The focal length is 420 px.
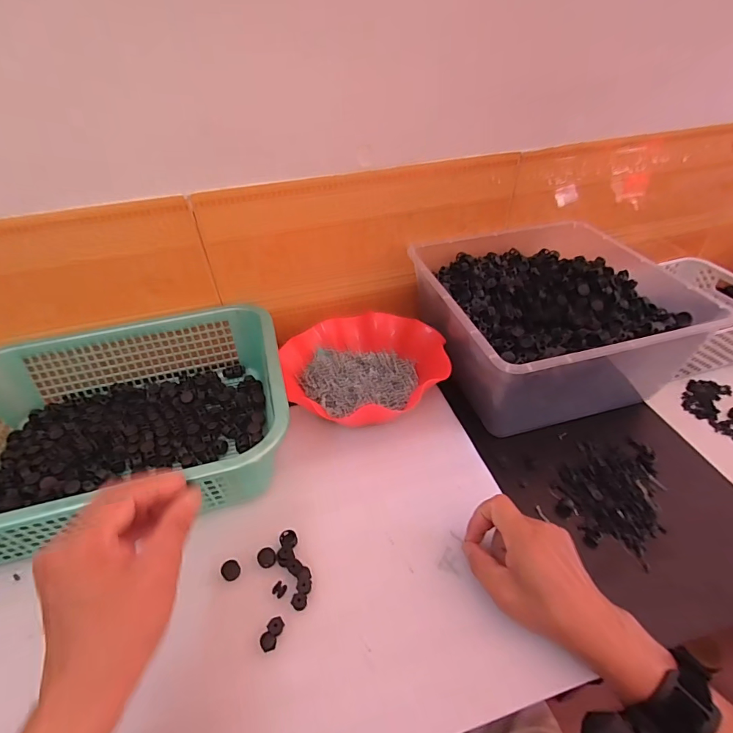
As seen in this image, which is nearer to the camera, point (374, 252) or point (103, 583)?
point (103, 583)

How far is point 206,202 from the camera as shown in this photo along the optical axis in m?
0.527

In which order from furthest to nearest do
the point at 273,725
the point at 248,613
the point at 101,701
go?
the point at 248,613 → the point at 273,725 → the point at 101,701

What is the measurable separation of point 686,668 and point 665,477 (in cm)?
21.6

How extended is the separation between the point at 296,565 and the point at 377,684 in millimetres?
120

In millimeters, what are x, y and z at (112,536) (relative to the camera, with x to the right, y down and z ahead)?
(-153, 102, 253)

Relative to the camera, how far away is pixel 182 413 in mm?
550

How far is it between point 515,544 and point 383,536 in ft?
0.461

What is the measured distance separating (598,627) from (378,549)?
0.195 meters

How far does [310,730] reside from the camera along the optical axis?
318mm

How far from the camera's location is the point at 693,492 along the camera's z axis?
462 mm

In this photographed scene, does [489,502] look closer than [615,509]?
Yes

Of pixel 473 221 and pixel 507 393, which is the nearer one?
pixel 507 393

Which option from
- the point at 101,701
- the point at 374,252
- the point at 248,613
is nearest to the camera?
the point at 101,701

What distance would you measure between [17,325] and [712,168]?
3.902 feet

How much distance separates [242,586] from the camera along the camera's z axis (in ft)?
1.302

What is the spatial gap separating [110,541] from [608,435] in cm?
52.3

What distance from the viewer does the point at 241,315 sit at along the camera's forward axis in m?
0.606

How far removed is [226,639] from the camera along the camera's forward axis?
0.359 meters

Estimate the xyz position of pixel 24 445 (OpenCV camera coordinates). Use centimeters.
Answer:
(-43.1, 9.9, 53.0)

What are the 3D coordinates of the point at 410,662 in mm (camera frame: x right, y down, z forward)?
(37, 246, 349)

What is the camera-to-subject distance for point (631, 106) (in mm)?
1061

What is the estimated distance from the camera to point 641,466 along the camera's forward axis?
486 millimetres
